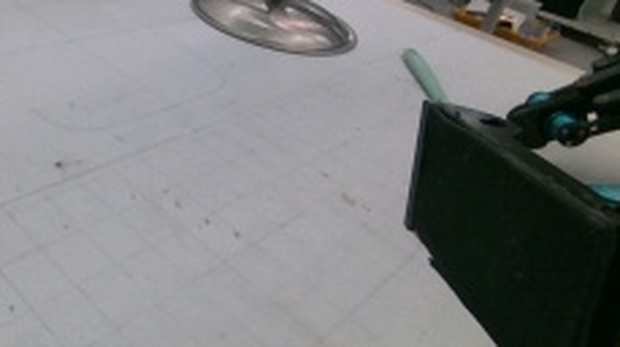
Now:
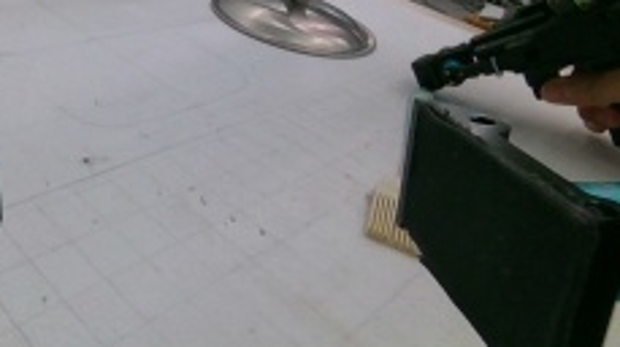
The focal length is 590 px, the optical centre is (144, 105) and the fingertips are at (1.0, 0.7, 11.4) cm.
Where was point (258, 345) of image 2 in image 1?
out of view
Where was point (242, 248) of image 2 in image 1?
[215, 251]
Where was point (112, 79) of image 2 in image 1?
[88, 81]
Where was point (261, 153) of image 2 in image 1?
[237, 153]
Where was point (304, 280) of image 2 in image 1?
[277, 283]
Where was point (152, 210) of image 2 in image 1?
[126, 213]
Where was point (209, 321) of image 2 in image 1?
[180, 326]
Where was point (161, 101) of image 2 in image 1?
[137, 102]
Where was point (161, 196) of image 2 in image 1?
[134, 199]
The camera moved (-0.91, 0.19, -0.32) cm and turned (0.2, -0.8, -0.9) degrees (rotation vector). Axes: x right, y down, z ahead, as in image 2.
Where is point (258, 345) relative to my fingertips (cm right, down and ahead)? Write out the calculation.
In image 1: out of view, so can't triangulate
Estimated depth ≈ 21.1 cm
Right of the camera = (x - centre x) · depth / focal length = (258 - 144) · 21.1 / 590 = 4.1 cm
Down from the camera = (y - centre y) · depth / focal length = (345 - 105) · 21.1 / 590 = 8.6 cm
From the fingertips = (right, down, depth) - fingertips = (4.1, 8.6, 21.1) - (1.0, 0.7, 11.4) = (3.1, 7.9, 9.7) cm
Between the fingers? no
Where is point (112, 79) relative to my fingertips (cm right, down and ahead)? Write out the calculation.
In image 1: (88, 81)
Lens distortion: small
Corrected for the turn = (88, 81) rotated by (-0.2, 0.8, 0.9) degrees = (97, 82)
Shift in x = 97 - 112 = -15 px
Pixels from centre = 97 - 144 = -47 px
Depth = (focal length · move right - pixels from centre · move ahead) / shift = (590 · (-0.91) - (-47) · (-0.32)) / (-15) = (-536.9 - 15.04) / (-15) = -551.94 / (-15) = 36.8 cm
Right of the camera = (x - centre x) · depth / focal length = (112 - 144) · 36.8 / 590 = -2.0 cm
Down from the camera = (y - centre y) · depth / focal length = (79 - 105) · 36.8 / 590 = -1.6 cm
From the fingertips = (right, down, depth) - fingertips = (-2.0, -1.6, 36.8) - (1.0, 0.7, 11.4) = (-3.0, -2.3, 25.4) cm
Between the fingers? no
